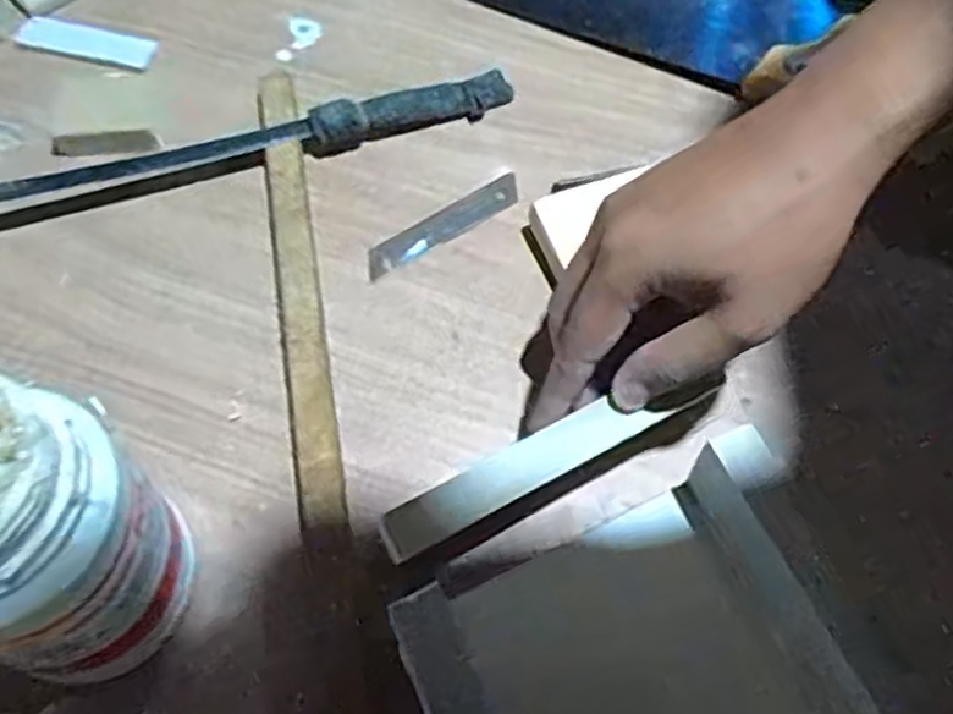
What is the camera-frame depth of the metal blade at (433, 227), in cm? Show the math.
Edges: (368, 268), (516, 185)
Actual size across the line of sight ≈ 8.6 cm
Size in pixels = sqrt((516 - 368)^2 + (268 - 185)^2) = 170 px
Focal length ≈ 860 px
Depth = focal length * actual size / size in pixels = 860 * 8.6 / 170 = 43.5 cm
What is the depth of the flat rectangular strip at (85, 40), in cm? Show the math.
Edges: (19, 28), (153, 56)
Actual size across the line of sight ≈ 7.7 cm
Size in pixels = sqrt((153 - 19)^2 + (56 - 28)^2) = 137 px
Depth = focal length * actual size / size in pixels = 860 * 7.7 / 137 = 48.3 cm
